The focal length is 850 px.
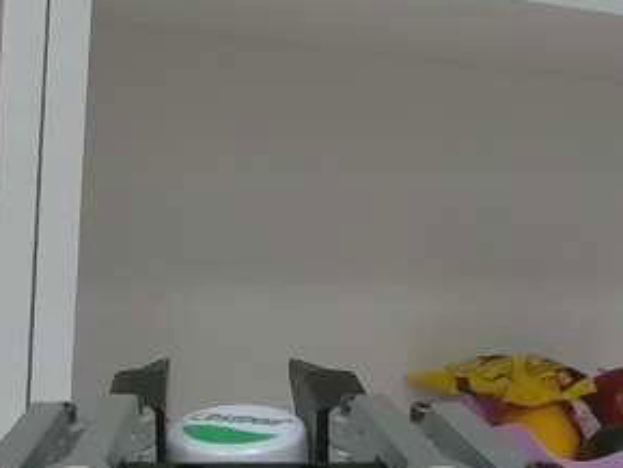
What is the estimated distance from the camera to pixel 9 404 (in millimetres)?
358

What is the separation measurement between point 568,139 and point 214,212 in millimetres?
338

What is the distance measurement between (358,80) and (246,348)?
232 mm

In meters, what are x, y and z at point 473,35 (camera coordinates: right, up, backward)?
(0.105, 0.131, -0.570)

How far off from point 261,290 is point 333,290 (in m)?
0.063

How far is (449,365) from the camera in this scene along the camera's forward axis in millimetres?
714

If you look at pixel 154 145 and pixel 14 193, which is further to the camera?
pixel 154 145

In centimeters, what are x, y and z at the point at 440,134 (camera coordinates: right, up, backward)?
(10.6, 8.4, -72.4)

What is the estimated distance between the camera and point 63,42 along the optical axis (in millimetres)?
350

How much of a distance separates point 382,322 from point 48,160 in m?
0.419

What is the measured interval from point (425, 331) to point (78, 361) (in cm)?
29.7

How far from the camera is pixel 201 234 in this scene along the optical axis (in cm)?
64.1

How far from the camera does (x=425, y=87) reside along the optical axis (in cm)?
71.2

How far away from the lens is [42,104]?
1.149ft

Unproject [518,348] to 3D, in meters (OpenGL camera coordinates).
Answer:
(0.180, -0.101, -0.787)

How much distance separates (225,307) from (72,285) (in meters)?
0.298

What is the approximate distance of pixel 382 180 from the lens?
27.74 inches

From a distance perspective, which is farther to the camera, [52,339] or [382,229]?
[382,229]

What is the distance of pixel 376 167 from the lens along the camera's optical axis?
0.701 meters

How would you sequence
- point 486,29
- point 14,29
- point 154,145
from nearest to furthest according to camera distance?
1. point 14,29
2. point 486,29
3. point 154,145

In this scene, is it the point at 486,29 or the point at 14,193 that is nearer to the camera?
the point at 14,193

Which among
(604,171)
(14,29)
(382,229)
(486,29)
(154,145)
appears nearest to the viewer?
(14,29)

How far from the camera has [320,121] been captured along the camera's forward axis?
26.49 inches
